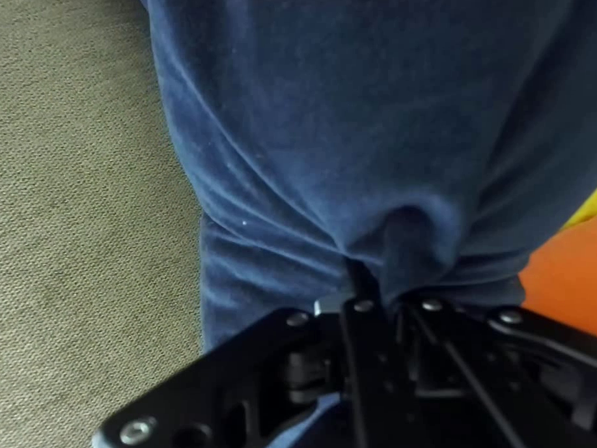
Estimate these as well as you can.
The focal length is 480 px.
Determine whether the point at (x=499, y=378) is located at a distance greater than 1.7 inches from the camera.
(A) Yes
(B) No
A

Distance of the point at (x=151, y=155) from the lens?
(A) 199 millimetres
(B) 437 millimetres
B

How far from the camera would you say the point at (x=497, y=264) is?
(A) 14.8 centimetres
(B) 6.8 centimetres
A

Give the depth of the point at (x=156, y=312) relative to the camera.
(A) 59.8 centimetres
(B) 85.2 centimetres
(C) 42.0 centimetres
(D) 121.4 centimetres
C

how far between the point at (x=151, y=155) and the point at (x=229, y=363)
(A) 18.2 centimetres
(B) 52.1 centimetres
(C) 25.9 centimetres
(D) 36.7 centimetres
D

